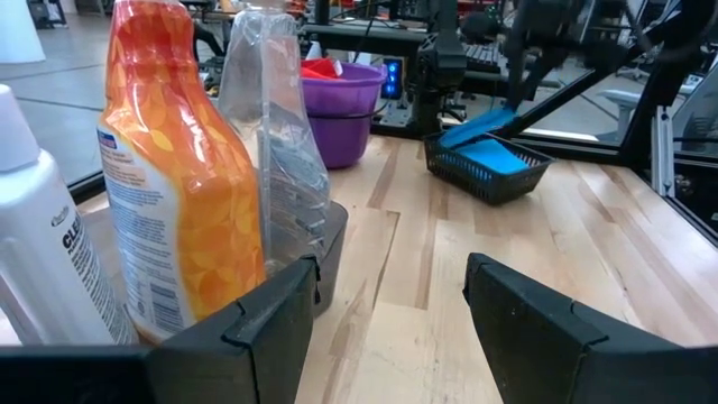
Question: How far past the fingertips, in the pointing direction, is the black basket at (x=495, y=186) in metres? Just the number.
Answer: 0.334

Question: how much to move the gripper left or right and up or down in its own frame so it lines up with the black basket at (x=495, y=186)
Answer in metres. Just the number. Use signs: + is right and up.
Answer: (0.153, -0.076)

